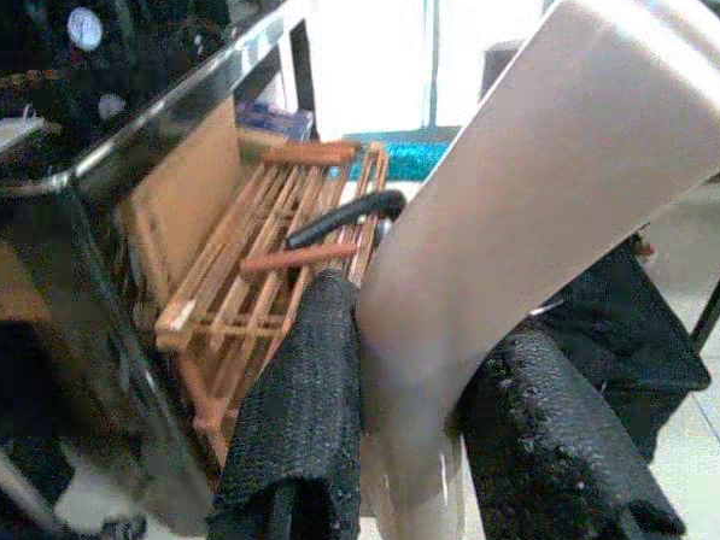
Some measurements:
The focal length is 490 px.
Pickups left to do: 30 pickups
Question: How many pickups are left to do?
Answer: There are 30 pickups left to do.

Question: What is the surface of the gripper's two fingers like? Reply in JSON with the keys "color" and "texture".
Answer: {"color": "black", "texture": "rough and woven-looking"}

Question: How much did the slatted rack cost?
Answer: Can't tell from the photo.

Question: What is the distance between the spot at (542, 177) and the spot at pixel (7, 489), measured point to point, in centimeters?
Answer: 89.1

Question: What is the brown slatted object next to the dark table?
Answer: It looks like a wooden rack made of thin slats.

